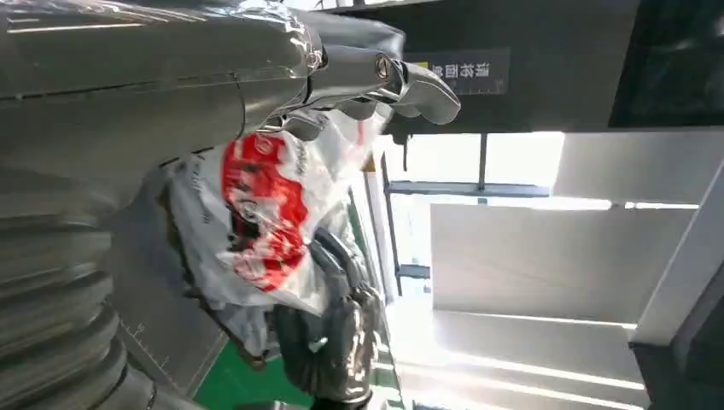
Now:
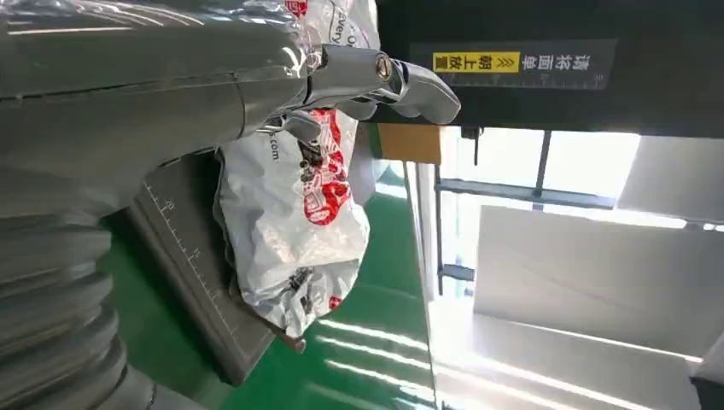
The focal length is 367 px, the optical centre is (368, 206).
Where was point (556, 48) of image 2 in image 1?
[458, 57]
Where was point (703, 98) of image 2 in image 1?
[585, 98]
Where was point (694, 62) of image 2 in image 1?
[573, 67]
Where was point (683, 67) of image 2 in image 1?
[566, 71]
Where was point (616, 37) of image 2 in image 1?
[509, 46]
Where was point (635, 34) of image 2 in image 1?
[524, 43]
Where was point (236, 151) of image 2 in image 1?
hidden
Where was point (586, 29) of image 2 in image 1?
[482, 40]
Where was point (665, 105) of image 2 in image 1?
[557, 105]
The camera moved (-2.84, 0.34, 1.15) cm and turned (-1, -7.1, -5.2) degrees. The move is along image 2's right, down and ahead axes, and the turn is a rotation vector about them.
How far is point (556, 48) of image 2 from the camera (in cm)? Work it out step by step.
Same point in image 1: (458, 57)
Lens distortion: small
With the camera's turn undone = (458, 57) rotated by (1, 7.1, 5.2) degrees = (523, 54)
Disparity in x = 523 - 556 = -33 px
Pixels from centre = 523 - 368 = 155 px
Depth = (focal length * move right - pixels from centre * move ahead) / disparity = (367 * (-2.84) - 155 * 1.15) / (-33) = (-1042.28 - 178.25) / (-33) = -1220.53 / (-33) = 37.0 cm
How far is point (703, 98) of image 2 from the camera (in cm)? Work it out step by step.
Same point in image 1: (585, 98)
Lens distortion: small
With the camera's turn undone = (585, 98) rotated by (1, 7.1, 5.2) degrees = (663, 105)
Disparity in x = 663 - 703 = -40 px
Pixels from centre = 663 - 368 = 295 px
Depth = (focal length * move right - pixels from centre * move ahead) / disparity = (367 * (-2.84) - 295 * 1.15) / (-40) = (-1042.28 - 339.25) / (-40) = -1381.53 / (-40) = 34.5 cm
